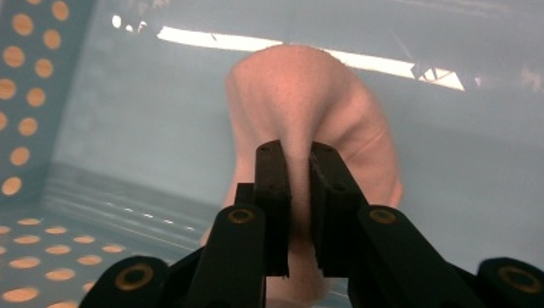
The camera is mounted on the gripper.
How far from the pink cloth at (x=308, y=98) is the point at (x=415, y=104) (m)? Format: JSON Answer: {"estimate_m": 0.083}
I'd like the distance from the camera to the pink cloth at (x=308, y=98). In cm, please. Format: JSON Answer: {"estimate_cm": 9.7}
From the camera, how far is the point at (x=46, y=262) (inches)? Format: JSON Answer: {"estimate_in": 4.7}
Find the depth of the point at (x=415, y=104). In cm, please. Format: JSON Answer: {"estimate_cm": 15.5}
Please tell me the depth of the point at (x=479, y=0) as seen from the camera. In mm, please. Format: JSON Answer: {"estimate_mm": 153}
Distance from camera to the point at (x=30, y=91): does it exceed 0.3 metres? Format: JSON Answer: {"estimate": false}
